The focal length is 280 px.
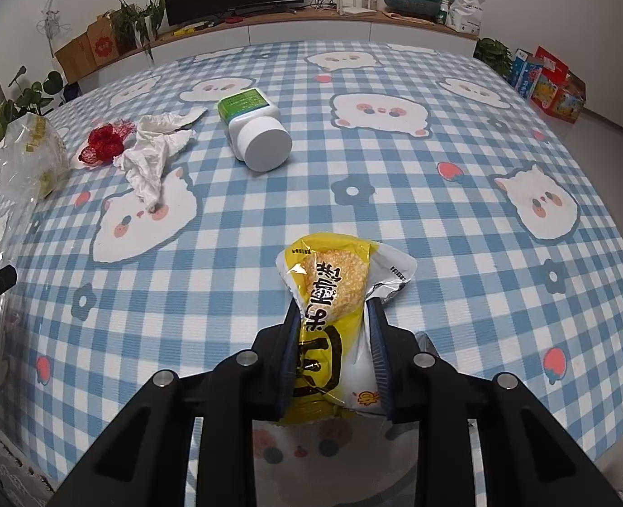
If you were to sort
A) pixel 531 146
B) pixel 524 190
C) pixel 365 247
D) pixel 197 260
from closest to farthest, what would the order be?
pixel 365 247 → pixel 197 260 → pixel 524 190 → pixel 531 146

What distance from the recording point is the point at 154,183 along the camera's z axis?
0.185 meters

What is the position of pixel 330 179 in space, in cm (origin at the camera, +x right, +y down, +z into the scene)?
(1.4, -5.4, 19.7)

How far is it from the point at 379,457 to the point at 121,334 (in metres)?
0.162

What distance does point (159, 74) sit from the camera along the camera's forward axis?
1.165ft

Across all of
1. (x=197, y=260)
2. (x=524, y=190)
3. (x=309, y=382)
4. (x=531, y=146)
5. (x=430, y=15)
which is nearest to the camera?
(x=309, y=382)

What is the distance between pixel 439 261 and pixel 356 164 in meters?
0.097

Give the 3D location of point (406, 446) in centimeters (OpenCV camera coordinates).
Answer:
(4.3, 9.5, 10.7)

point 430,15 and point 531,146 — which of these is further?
point 430,15

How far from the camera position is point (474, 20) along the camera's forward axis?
0.822 metres

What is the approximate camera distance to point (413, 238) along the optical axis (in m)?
0.168

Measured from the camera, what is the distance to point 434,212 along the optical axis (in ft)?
0.585

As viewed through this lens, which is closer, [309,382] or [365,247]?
[309,382]

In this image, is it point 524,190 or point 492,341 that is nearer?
point 492,341

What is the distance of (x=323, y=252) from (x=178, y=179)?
0.154m

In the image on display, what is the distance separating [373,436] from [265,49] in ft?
1.658

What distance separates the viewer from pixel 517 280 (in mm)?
147

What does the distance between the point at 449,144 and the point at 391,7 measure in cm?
134.4

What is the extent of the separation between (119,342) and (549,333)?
0.897ft

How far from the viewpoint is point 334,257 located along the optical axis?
0.122 m

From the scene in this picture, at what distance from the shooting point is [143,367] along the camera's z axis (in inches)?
5.17

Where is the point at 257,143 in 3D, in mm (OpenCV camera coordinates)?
(-38, -73, 176)

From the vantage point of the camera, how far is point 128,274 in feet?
0.533
